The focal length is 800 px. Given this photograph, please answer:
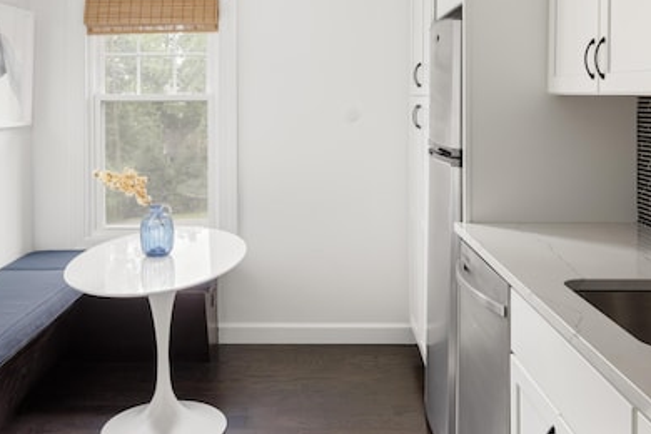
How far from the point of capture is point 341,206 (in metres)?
4.59

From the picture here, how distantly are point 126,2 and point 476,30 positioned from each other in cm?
229

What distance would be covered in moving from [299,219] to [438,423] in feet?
5.48

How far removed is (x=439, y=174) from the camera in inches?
125

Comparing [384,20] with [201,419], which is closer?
[201,419]

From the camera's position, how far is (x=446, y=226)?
309 cm

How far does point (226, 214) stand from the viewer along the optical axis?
4559mm

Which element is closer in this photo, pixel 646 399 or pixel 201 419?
pixel 646 399

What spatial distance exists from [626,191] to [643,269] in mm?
911

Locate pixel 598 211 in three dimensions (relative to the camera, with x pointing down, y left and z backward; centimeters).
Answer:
(-2, -104, -305)

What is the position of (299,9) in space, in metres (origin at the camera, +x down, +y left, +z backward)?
(-1.17, 0.15, -4.45)

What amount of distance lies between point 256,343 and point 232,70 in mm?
1562

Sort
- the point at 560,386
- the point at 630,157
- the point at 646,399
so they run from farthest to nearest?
the point at 630,157 → the point at 560,386 → the point at 646,399

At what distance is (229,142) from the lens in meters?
4.51

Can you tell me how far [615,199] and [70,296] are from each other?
2.46 m

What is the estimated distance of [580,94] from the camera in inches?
107

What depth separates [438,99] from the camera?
125 inches

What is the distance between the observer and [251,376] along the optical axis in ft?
13.5

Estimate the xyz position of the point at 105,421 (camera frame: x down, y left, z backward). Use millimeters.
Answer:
(897, 965, -3572)

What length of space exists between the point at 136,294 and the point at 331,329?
6.24ft

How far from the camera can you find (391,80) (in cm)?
449

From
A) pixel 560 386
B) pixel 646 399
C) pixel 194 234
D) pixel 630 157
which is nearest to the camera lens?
pixel 646 399
